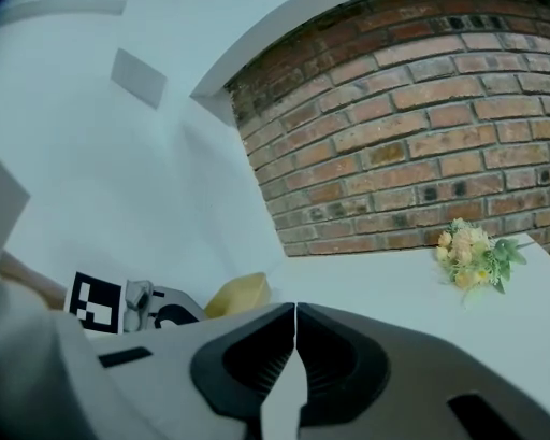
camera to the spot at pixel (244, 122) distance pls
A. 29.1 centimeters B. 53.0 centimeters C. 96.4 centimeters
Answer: B
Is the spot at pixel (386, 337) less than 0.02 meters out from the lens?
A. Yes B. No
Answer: B
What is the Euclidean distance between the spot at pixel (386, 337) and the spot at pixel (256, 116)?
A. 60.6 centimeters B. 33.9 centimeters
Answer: A
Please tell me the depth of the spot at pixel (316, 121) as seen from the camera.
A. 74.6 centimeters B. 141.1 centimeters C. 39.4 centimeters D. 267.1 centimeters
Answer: C
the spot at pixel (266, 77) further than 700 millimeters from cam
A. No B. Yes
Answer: A
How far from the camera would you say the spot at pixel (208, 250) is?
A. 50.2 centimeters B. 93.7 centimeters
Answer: A
